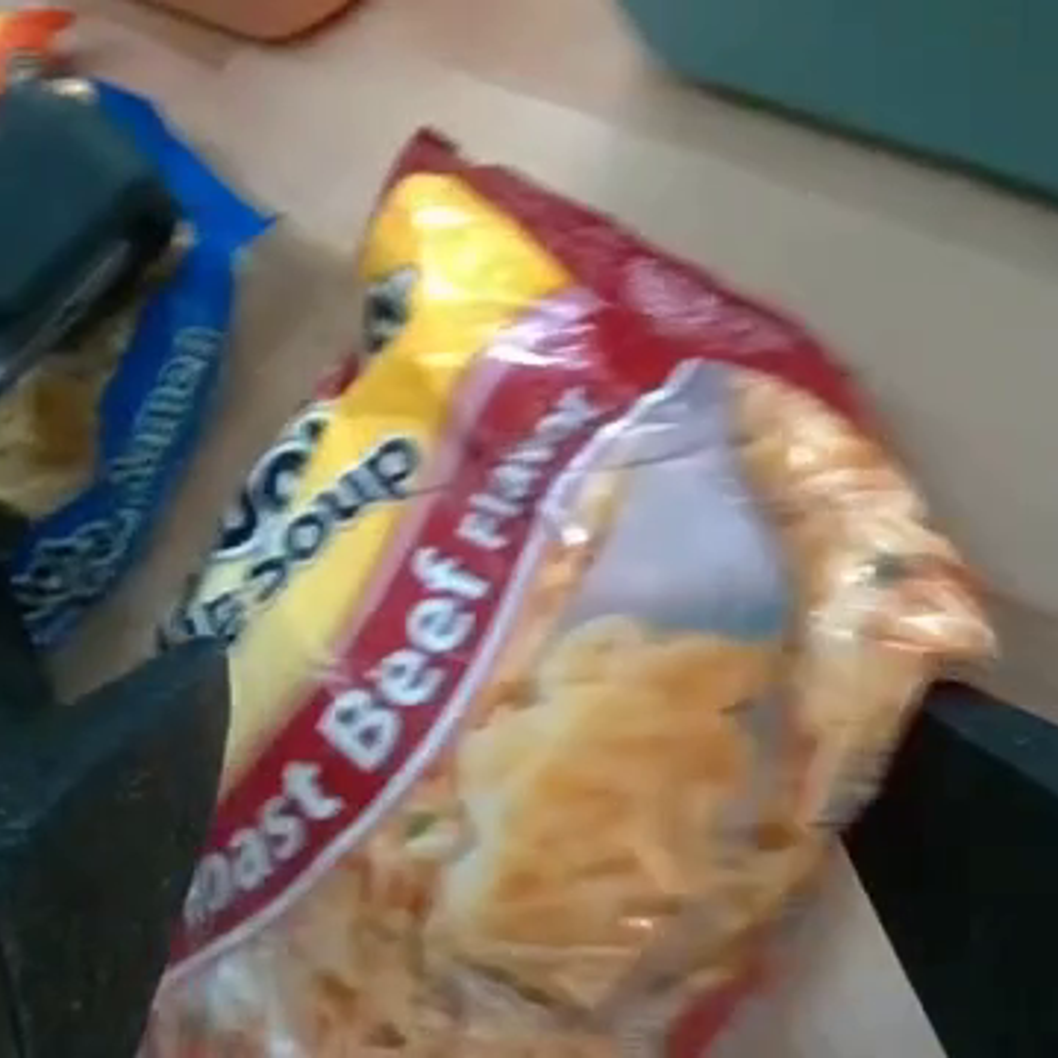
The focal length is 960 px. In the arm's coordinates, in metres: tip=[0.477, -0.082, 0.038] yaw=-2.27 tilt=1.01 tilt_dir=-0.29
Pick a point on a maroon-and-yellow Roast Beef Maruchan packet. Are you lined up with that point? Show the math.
Maroon-and-yellow Roast Beef Maruchan packet: pixel (601, 592)
Going straight down, the gripper lands at: (542, 684)
Gap right in the image ≈ 0.013 m
Gap up in the image ≈ 0.005 m
Image right, in the arm's axes = (cos(yaw), sin(yaw)) = (cos(-2.27), sin(-2.27)) = (-0.644, -0.765)
Image up, in the arm's axes = (-sin(yaw), cos(yaw)) = (0.765, -0.644)
Move = gap right · image right + gap up · image up = 0.013 · (-0.644, -0.765) + 0.005 · (0.765, -0.644) = (-0.005, -0.013) m
Target = tip + move = (0.477, -0.082) + (-0.005, -0.013) = (0.472, -0.095) m
Distance to move = √((-0.005)² + (-0.013)²) = 0.014 m
Lined up (within 0.02 m)? 0.014 < 0.02, so yes
